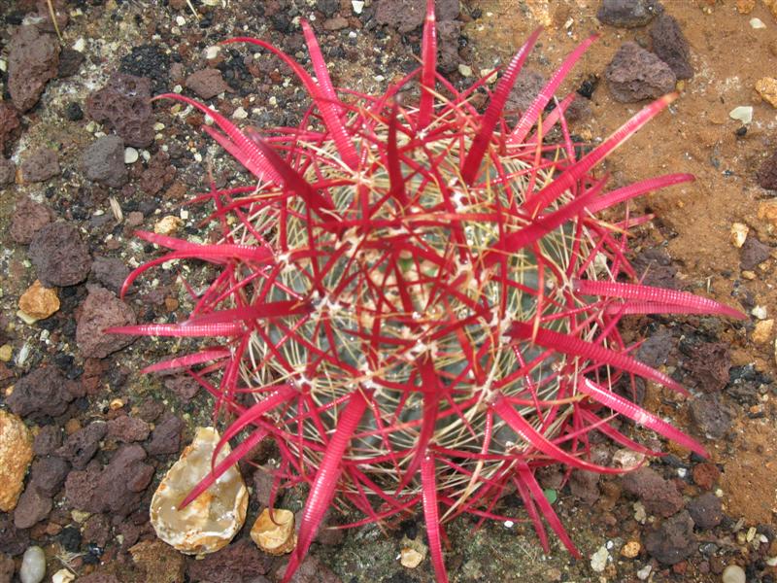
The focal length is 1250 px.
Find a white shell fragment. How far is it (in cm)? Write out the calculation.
Location: (207, 507)
Edge pixels: (190, 554), (212, 428)
Size in the image = sqrt((212 - 190)**2 + (554 - 428)**2) = 128 px
Physical size ~ 4.8 cm
Depth = focal length * physical size / size in the image = 1250 * 4.8 / 128 = 46.9 cm
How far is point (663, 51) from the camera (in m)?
0.52
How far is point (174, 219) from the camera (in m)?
0.51
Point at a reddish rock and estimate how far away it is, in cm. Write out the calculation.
Location: (30, 65)
Edge pixels: (21, 111), (37, 27)
Size in the image = sqrt((37 - 21)**2 + (111 - 27)**2) = 86 px
Physical size ~ 3.5 cm
Depth = focal length * physical size / size in the image = 1250 * 3.5 / 86 = 50.9 cm
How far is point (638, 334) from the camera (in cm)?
48.9
